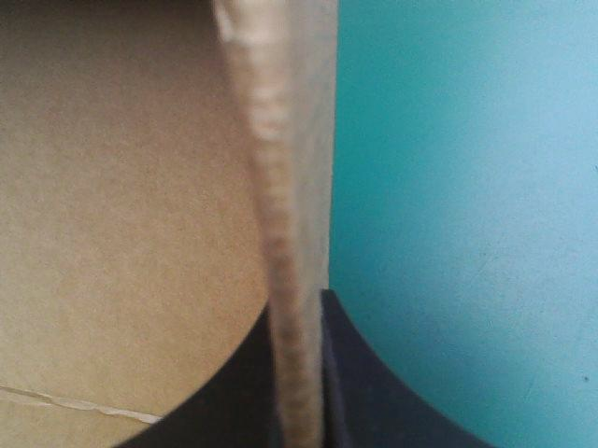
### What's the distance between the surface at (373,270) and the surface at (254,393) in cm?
Around 38.8 cm.

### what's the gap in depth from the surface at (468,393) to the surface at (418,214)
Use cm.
Around 7.2 cm.

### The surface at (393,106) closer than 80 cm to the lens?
Yes.

